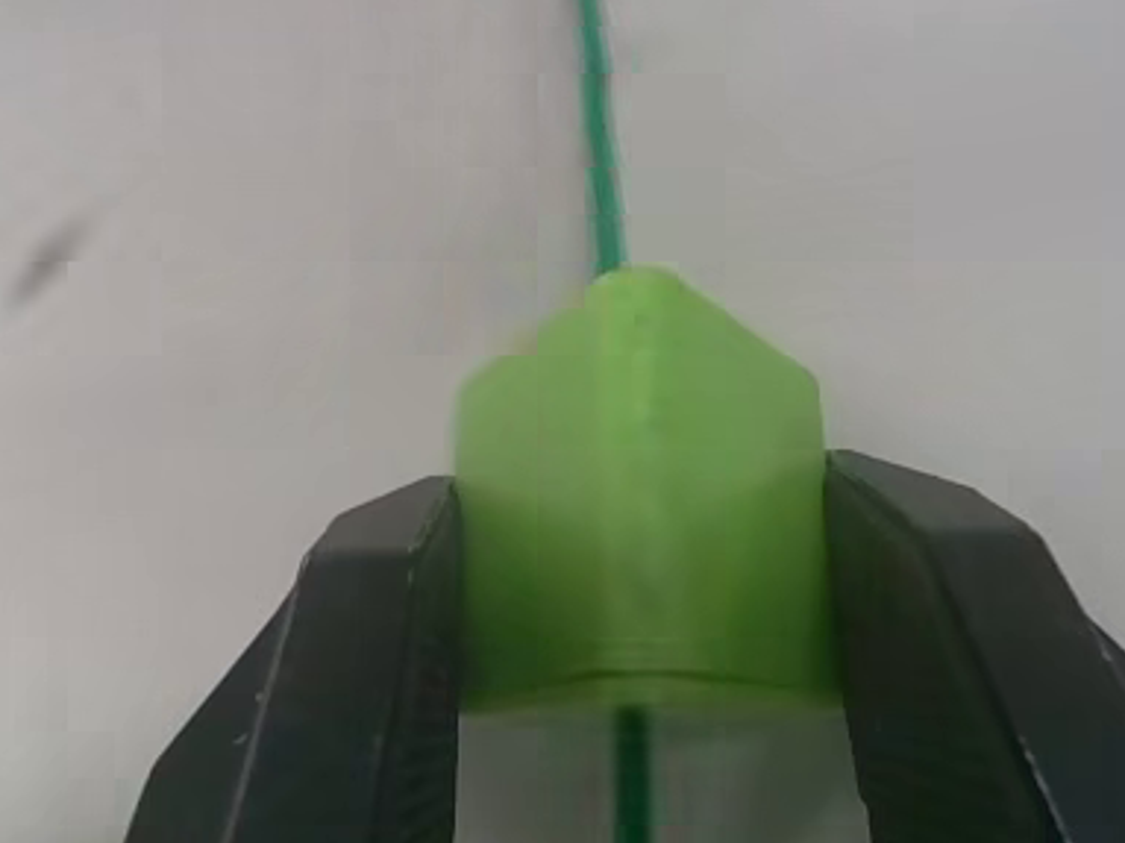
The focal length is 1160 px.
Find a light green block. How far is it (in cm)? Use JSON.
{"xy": [638, 503], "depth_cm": 8.1}
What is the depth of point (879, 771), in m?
0.079
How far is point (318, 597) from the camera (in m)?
0.072
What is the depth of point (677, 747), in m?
0.096
